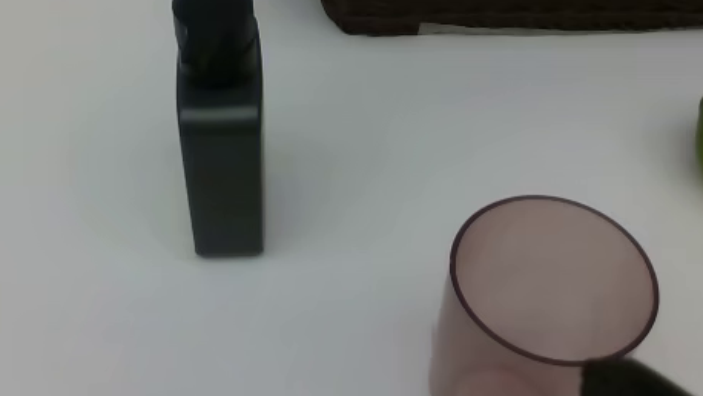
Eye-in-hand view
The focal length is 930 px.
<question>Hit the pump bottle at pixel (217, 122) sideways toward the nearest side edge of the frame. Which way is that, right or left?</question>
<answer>left</answer>
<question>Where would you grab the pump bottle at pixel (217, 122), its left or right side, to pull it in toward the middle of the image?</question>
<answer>right</answer>
